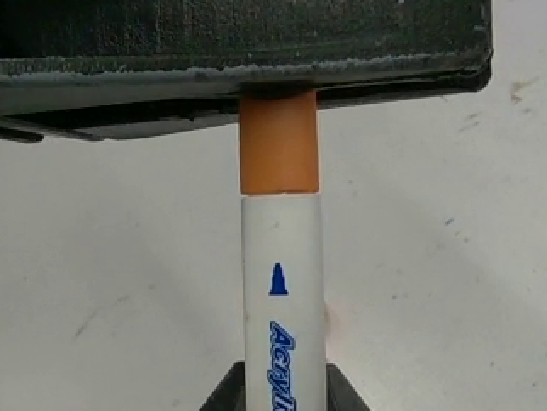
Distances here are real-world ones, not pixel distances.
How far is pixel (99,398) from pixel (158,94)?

Looks like 34.6cm.

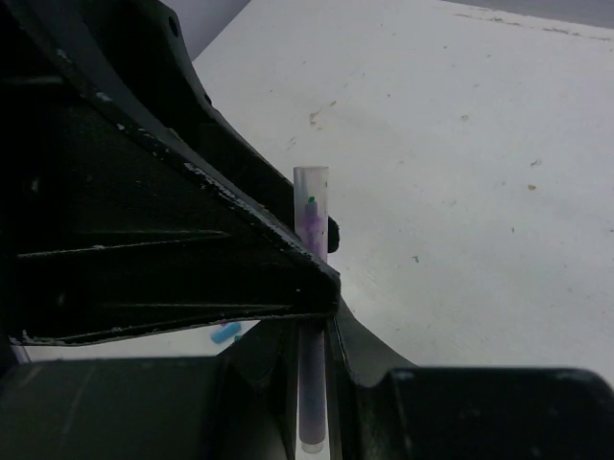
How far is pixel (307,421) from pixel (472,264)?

Looks like 25.7cm.

